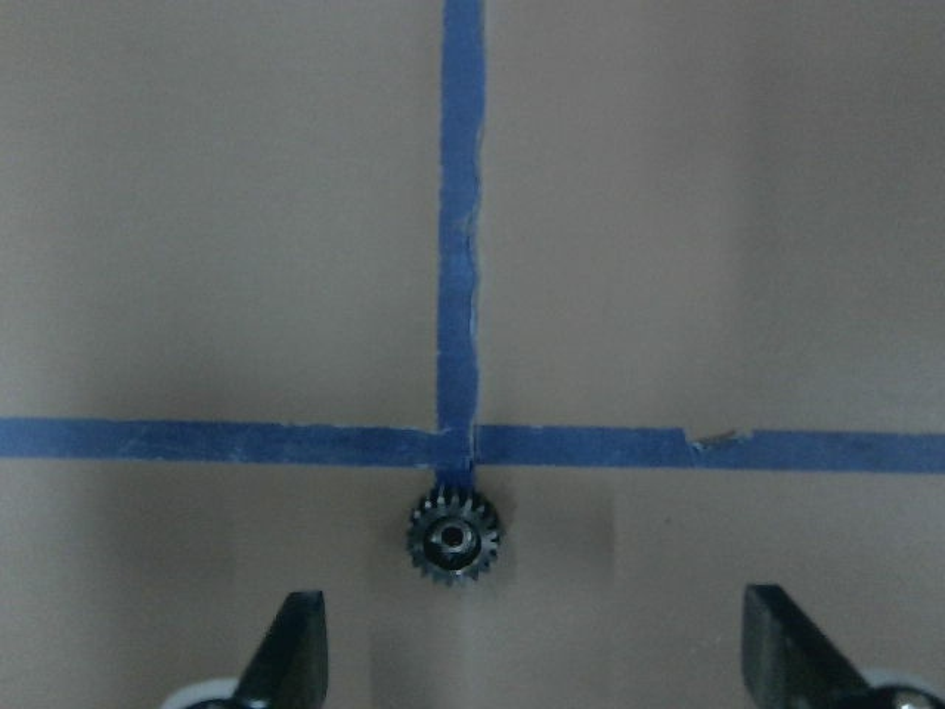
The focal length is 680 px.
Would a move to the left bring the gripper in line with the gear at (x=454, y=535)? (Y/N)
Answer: Y
